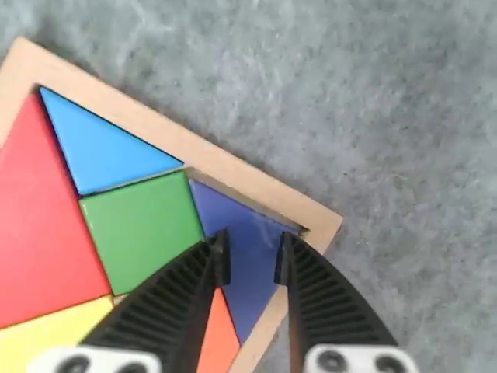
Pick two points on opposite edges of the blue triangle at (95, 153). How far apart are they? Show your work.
True span ~ 2.4 cm
Opposite edges: (77, 189), (112, 124)
Span in pixels = sqrt((112 - 77)**2 + (189 - 124)**2) = 74 px
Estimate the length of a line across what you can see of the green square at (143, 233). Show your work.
True span ~ 3.5 cm
Opposite edges: (96, 248), (196, 217)
Span in pixels = sqrt((196 - 96)**2 + (248 - 217)**2) = 105 px
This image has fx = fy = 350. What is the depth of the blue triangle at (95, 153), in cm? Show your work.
Depth = focal length * true span / span in pixels = 350 * 2.4 / 74 = 11.4 cm
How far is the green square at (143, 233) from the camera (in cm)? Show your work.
Depth = focal length * true span / span in pixels = 350 * 3.5 / 105 = 11.7 cm
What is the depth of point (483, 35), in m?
0.14
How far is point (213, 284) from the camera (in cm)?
11.3
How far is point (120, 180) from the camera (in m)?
0.12
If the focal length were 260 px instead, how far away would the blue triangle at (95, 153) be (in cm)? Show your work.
Depth = focal length * true span / span in pixels = 260 * 2.4 / 74 = 8.4 cm
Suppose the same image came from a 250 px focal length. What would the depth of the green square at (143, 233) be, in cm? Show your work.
Depth = focal length * true span / span in pixels = 250 * 3.5 / 105 = 8.3 cm
